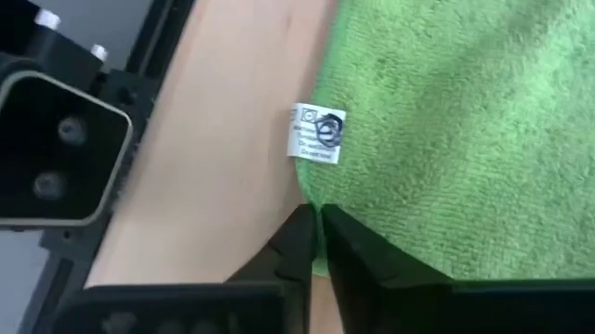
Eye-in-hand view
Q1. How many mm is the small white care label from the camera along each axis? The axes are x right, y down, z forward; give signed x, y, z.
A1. [7, -14, 104]

